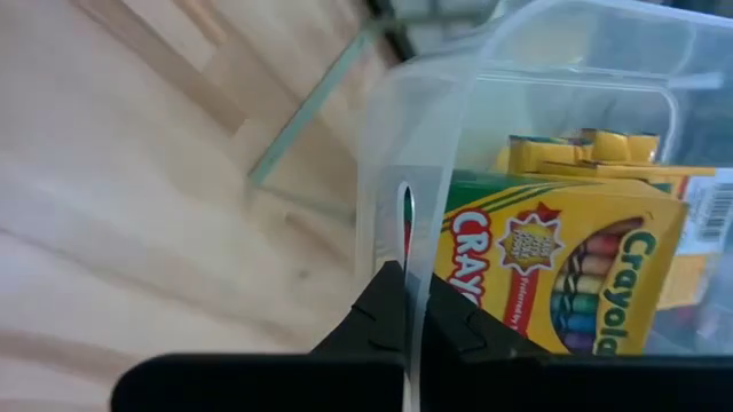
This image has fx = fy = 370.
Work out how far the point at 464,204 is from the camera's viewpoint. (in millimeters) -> Roughly 119mm
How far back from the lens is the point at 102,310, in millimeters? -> Roughly 285mm
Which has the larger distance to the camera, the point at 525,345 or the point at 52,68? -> The point at 52,68
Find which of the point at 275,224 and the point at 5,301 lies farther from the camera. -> The point at 275,224
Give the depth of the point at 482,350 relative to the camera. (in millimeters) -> Roughly 58mm
